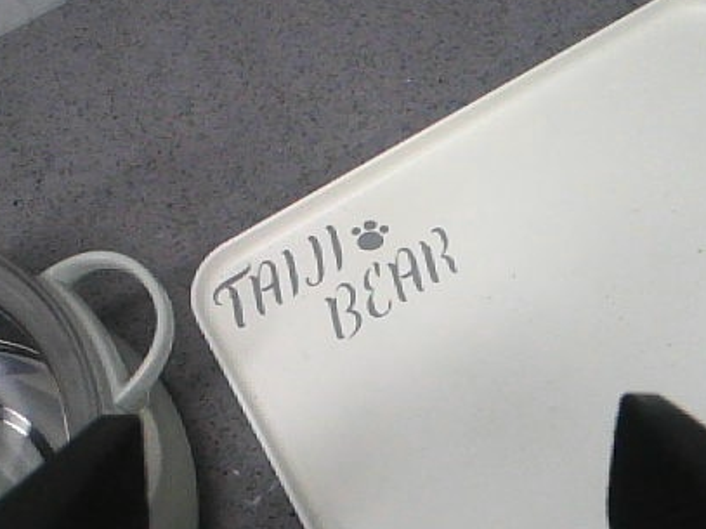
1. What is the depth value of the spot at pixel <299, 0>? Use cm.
Around 58.9cm.
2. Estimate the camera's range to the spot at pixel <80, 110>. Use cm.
Looks like 57.4cm.
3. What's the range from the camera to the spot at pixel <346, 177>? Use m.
It's about 0.504m away.
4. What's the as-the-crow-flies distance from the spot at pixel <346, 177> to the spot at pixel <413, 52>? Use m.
~0.109m
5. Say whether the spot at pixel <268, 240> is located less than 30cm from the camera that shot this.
no
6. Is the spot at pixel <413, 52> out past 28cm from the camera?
yes
